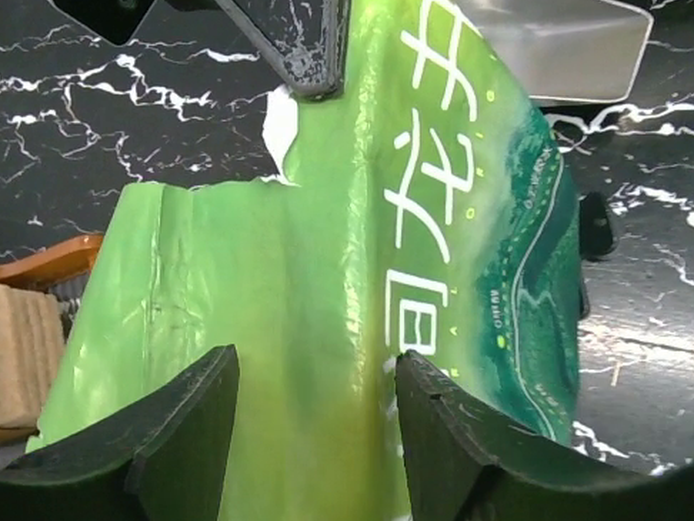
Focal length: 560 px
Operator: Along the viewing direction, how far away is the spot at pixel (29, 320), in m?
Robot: It's 0.391 m away.
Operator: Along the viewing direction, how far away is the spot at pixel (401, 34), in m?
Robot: It's 0.166 m away.
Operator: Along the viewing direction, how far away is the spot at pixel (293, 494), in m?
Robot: It's 0.138 m away.
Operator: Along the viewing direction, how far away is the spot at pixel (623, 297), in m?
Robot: It's 0.327 m away.
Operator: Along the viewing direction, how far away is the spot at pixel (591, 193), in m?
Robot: It's 0.325 m away.
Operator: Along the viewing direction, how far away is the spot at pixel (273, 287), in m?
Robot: It's 0.154 m away.
